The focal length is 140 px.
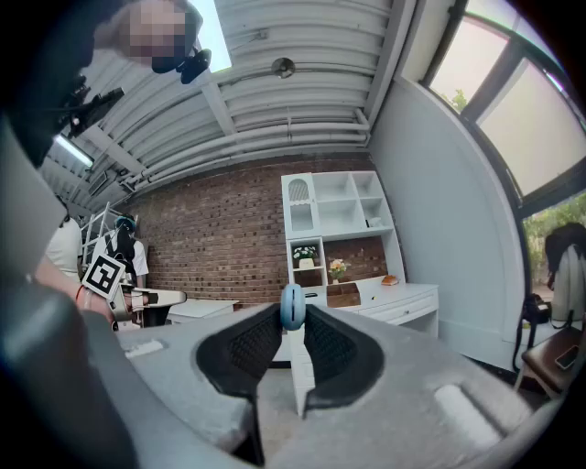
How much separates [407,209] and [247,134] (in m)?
1.972

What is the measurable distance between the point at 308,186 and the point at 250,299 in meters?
1.272

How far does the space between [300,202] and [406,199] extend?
1136mm

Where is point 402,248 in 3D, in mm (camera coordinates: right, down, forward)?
(1226, 157, 1329)

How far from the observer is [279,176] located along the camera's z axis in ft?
5.546

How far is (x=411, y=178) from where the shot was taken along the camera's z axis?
1.076 m

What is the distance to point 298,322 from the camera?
0.308 feet

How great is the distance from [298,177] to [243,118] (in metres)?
1.298

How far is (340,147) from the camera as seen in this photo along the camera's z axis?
1755mm

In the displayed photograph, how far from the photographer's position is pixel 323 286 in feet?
3.871

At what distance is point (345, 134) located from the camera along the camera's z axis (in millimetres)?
1479

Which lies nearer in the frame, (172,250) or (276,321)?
(276,321)

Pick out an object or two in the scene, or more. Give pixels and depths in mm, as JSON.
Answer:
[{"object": "box", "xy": [343, 294], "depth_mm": 728}]

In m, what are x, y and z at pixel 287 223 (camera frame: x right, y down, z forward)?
(-0.054, -0.093, 1.161)

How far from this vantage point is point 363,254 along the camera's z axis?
137.9 centimetres

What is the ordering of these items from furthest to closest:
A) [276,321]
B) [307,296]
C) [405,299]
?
[307,296], [405,299], [276,321]

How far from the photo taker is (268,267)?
4.570 ft

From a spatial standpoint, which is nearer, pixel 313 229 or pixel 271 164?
pixel 313 229
